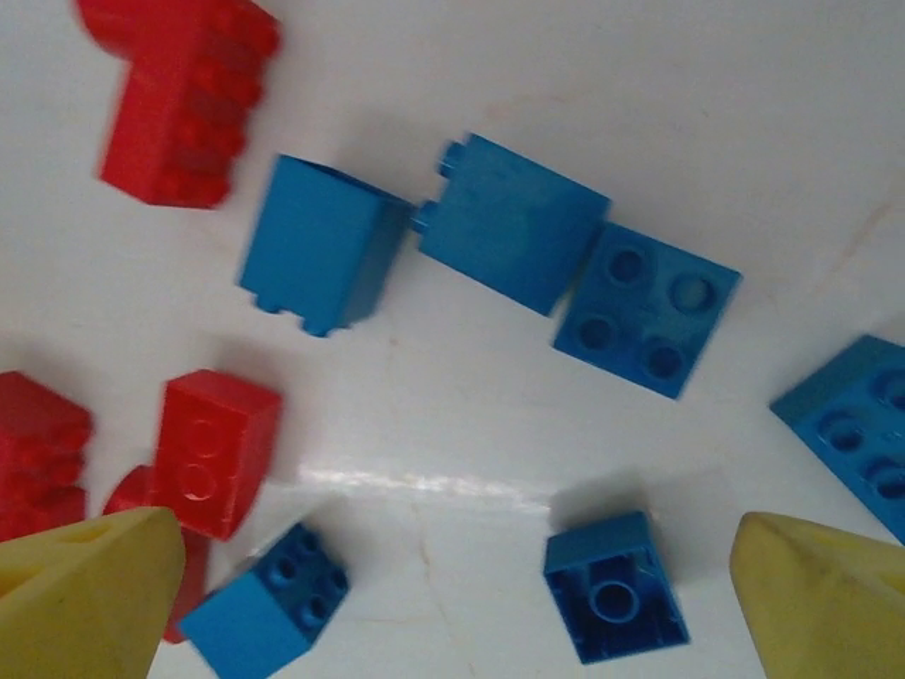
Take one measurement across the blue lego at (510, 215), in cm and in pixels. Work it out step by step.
Actual span ≈ 3.1 cm
Edge pixels: (478, 282), (536, 164)
Span in the image = √((536 - 478)² + (282 - 164)²) = 131 px
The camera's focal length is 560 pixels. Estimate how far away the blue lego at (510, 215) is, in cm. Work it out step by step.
Distance = focal length · actual span / span in the image = 560 · 3.1 / 131 = 13.3 cm
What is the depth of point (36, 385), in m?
0.21
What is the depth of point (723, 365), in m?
0.16
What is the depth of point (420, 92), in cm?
16.4
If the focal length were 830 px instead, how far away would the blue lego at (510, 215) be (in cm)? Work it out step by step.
Distance = focal length · actual span / span in the image = 830 · 3.1 / 131 = 19.6 cm
